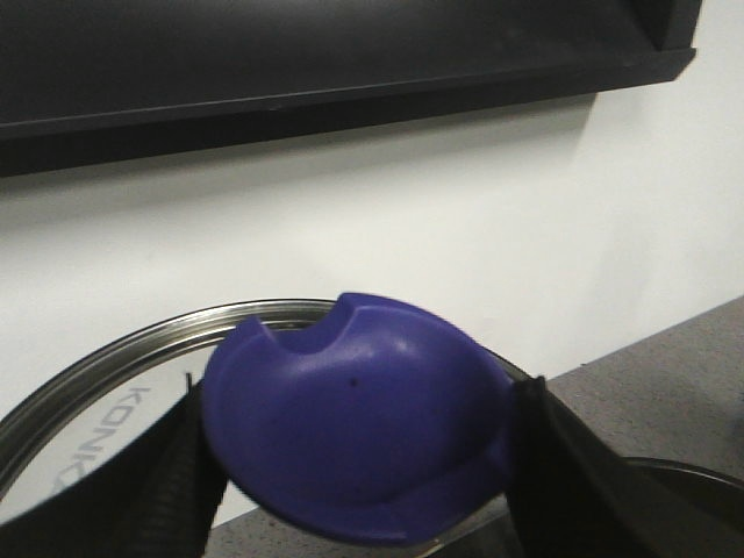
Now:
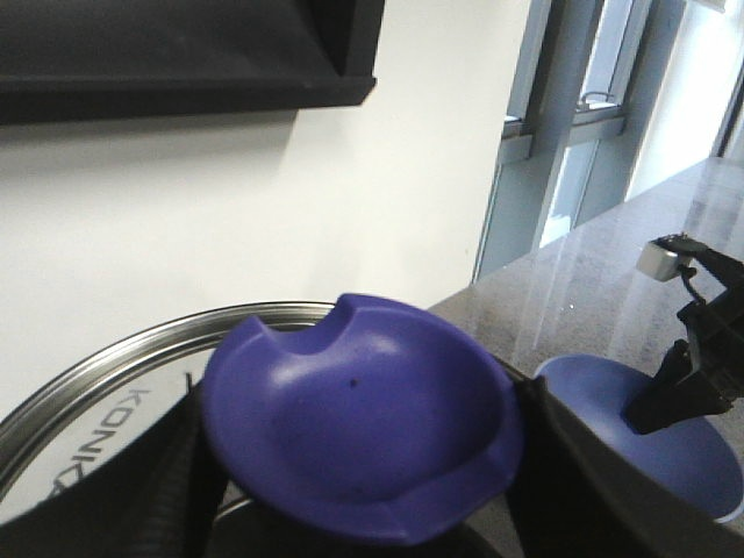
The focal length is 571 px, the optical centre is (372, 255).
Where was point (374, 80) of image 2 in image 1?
[694, 51]
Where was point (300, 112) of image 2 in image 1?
[599, 94]
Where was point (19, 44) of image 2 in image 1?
[393, 53]
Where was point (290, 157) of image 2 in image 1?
[586, 140]
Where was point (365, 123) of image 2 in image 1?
[667, 100]
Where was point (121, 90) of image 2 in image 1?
[465, 84]
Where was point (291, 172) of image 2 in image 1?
[585, 155]
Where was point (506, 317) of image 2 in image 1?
out of view
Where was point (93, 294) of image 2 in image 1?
[413, 269]
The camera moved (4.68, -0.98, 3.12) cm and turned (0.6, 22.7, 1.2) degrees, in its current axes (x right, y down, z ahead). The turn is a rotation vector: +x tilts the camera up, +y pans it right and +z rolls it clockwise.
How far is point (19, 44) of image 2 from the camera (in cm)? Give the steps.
Match in image 1: (393, 53)
Lens distortion: small
Corrected for the turn = (393, 53) rotated by (-0.6, -22.7, -1.2) degrees = (153, 48)
Parallax in x = 153 - 19 = 134 px
Pixels from centre = 153 - 372 = -219 px
Depth = (focal length * move right - pixels from centre * move ahead) / parallax = (571 * 4.68 - (-219) * 3.12) / 134 = (2672.28 - (-683.28)) / 134 = 3355.56 / 134 = 25.0 cm
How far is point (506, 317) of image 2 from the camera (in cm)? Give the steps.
Match in image 1: out of view, so can't triangulate
Depth ≈ 78.9 cm
